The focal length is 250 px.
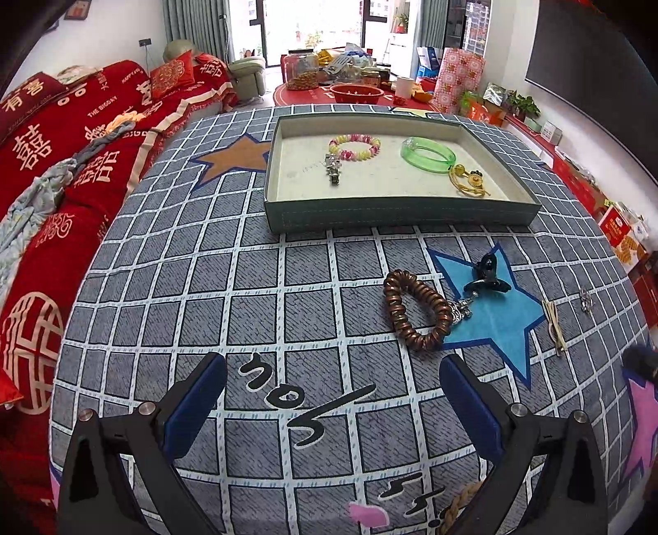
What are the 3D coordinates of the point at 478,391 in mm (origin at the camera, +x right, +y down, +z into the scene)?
(52, 38, 73)

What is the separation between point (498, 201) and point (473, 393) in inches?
7.81

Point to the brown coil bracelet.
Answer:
(415, 315)

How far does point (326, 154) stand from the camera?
0.889 feet

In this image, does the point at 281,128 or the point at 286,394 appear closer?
the point at 286,394

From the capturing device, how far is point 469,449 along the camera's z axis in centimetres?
11.4

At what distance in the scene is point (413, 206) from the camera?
0.640 feet

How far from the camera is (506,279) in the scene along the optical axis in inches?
7.32

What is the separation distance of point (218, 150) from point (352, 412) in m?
0.367

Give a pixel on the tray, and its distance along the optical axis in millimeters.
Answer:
(401, 214), 203 millimeters

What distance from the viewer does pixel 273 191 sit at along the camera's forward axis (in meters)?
0.222

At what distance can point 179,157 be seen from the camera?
1.029ft

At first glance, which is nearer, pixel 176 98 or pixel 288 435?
pixel 288 435

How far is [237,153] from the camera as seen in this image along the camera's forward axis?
0.987ft

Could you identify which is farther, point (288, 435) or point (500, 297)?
point (500, 297)

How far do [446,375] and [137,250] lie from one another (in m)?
0.283

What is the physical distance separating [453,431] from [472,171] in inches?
11.29

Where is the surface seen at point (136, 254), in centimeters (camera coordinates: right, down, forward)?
(-19.9, -2.7, 20.1)

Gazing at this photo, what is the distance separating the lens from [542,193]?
279 millimetres
